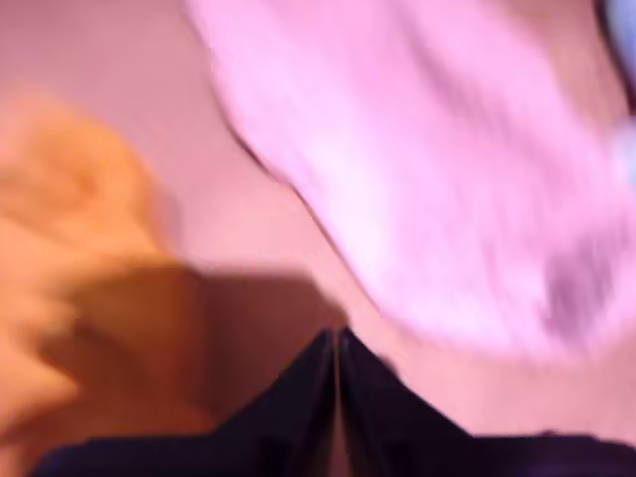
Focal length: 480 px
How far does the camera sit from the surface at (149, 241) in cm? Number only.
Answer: 16.5
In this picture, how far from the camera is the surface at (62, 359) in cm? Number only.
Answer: 15.0
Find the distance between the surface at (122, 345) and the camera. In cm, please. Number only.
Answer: 15.2
